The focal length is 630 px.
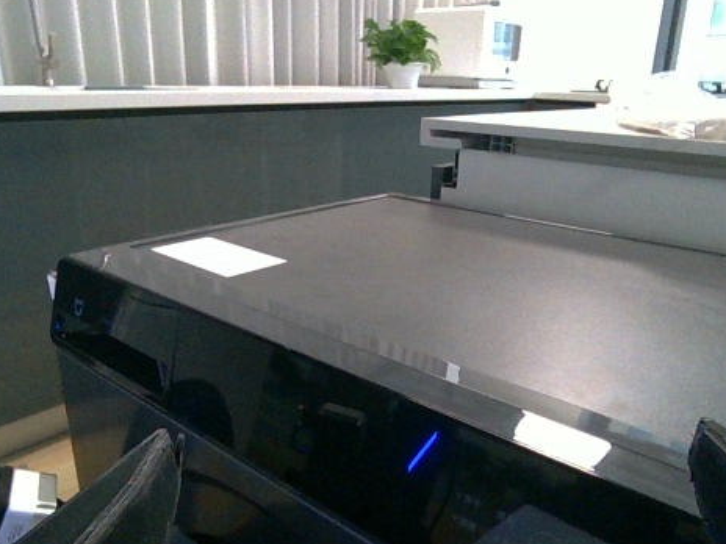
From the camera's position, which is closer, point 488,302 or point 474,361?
point 474,361

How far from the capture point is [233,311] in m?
0.447

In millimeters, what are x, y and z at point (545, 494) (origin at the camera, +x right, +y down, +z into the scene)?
(86, 105, 288)

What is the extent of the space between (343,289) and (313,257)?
9.9 centimetres

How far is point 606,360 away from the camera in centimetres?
39.6

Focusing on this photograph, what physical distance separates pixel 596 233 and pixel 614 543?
52.0 cm

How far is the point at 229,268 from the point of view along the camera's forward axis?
1.814ft

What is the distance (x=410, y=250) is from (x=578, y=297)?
189 millimetres

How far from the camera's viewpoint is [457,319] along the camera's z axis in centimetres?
45.9

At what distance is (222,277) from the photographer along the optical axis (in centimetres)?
52.6

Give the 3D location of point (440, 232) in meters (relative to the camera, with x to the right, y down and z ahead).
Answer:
(0.090, -0.046, 0.726)

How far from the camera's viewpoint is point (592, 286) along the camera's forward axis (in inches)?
21.46

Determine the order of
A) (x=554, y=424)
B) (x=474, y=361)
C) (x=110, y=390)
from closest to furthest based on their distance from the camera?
(x=554, y=424) → (x=474, y=361) → (x=110, y=390)

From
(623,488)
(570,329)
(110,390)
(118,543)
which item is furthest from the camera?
(110,390)

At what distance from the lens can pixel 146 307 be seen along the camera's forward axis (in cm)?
47.8

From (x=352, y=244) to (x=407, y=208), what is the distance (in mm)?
207

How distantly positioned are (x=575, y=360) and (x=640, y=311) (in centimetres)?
12.4

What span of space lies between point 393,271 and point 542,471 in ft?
1.000

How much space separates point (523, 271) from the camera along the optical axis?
58.3 cm

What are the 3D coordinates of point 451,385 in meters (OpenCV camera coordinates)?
(0.051, 0.065, 0.356)

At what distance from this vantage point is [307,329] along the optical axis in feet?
1.400

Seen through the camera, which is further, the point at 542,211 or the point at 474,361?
the point at 542,211
